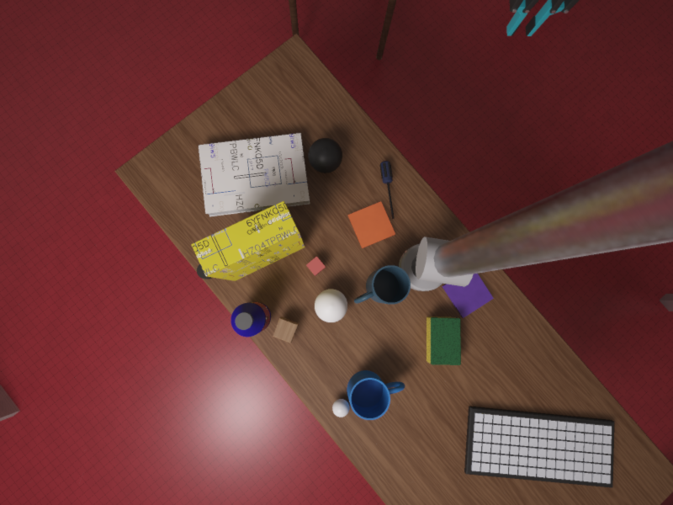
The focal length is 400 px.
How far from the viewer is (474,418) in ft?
2.677

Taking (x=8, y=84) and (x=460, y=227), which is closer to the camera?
(x=460, y=227)

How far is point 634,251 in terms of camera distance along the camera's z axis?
182.4cm

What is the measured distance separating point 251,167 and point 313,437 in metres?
1.281

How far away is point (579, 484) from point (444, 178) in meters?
1.295

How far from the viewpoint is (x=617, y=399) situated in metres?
1.751

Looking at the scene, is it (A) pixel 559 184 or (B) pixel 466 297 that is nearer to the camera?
(B) pixel 466 297

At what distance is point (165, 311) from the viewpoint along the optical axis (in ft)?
5.653

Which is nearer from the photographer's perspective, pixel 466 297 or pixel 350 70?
pixel 466 297

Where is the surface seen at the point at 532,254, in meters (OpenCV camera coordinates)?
(0.182, 0.002, 0.374)

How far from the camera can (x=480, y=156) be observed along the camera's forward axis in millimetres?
1845

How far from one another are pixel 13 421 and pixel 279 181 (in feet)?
5.536

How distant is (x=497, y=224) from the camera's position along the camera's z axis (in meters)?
0.430

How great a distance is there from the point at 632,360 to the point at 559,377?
1262 millimetres

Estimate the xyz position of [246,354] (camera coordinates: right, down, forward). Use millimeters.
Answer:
(-382, 436, 1716)

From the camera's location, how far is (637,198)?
23.5 centimetres

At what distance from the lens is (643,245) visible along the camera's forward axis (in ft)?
0.876

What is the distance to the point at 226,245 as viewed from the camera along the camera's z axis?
637 millimetres

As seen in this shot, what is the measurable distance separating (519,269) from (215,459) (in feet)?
5.041

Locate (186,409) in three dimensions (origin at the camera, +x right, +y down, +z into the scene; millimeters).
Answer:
(-628, 656, 1684)

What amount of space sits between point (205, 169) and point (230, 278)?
23.9 cm
